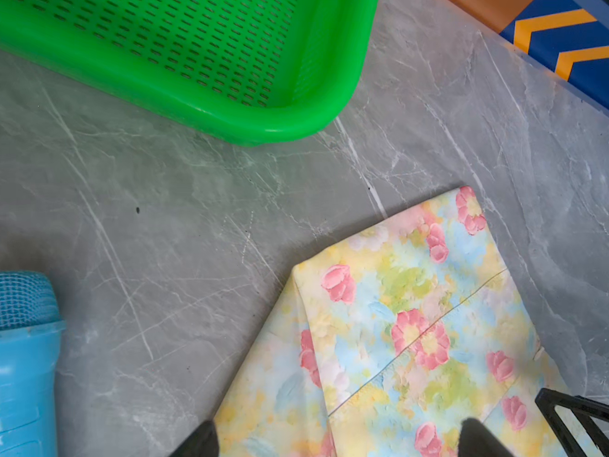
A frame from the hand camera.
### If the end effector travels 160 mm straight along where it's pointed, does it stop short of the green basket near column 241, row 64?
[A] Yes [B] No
[A] Yes

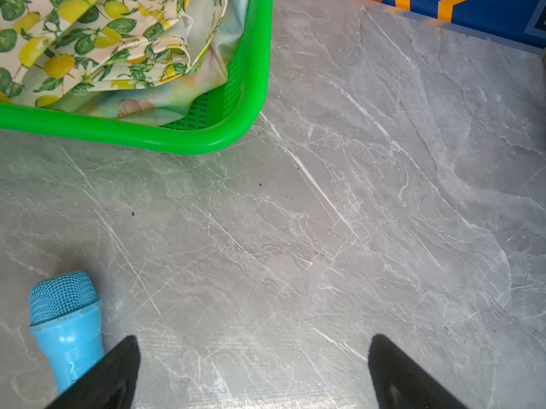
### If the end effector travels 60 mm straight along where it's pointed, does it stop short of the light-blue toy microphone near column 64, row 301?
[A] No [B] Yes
[B] Yes

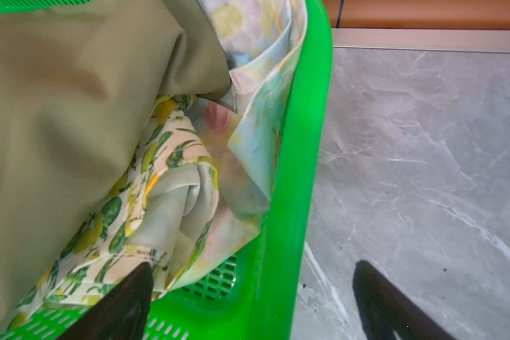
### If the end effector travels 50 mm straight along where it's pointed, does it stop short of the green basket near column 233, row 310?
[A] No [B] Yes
[A] No

